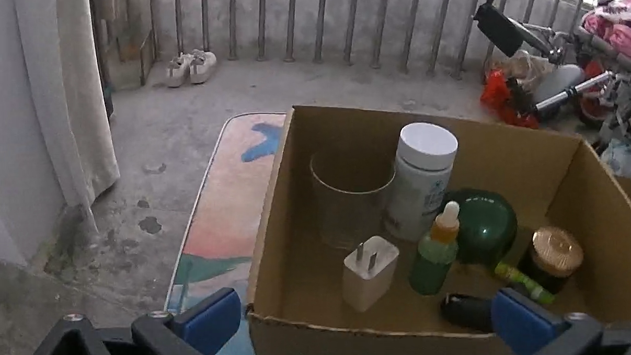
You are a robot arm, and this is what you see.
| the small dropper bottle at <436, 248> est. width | 30 millimetres. |
